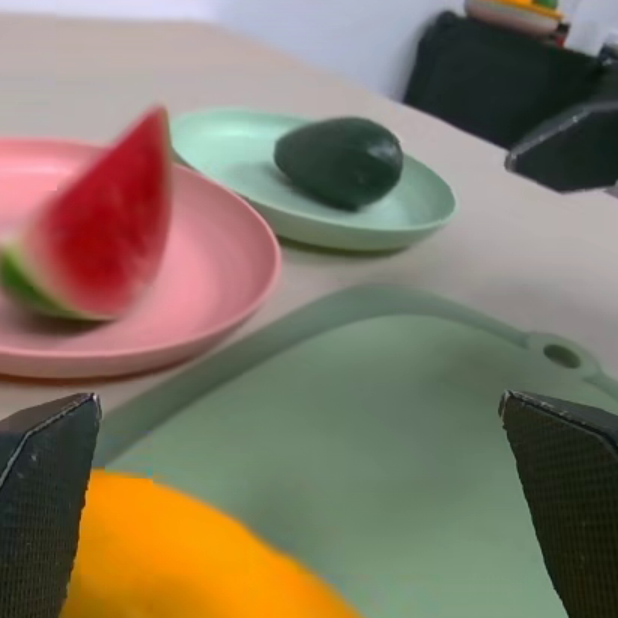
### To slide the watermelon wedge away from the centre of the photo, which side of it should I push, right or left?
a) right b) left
a) right

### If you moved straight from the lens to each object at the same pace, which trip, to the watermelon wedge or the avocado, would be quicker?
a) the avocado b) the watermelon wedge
b) the watermelon wedge

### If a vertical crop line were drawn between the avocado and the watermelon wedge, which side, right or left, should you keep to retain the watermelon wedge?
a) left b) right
a) left

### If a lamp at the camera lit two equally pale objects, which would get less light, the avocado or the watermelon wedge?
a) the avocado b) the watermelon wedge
a) the avocado

